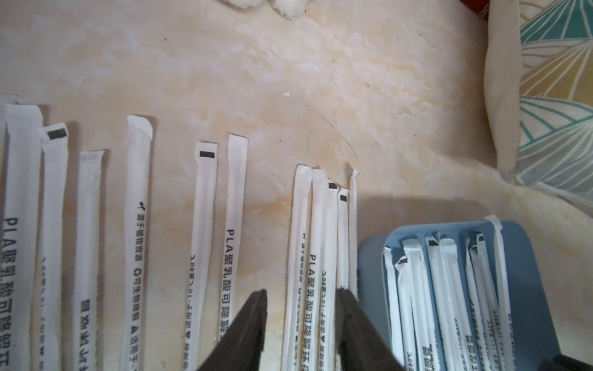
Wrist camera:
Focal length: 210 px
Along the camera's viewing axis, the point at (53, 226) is 12 cm out.
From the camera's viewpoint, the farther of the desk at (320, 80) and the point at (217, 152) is the desk at (320, 80).
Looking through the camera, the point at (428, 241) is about 21 cm away.
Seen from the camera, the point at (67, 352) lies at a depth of 11 cm.
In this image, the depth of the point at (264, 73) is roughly 19 cm.
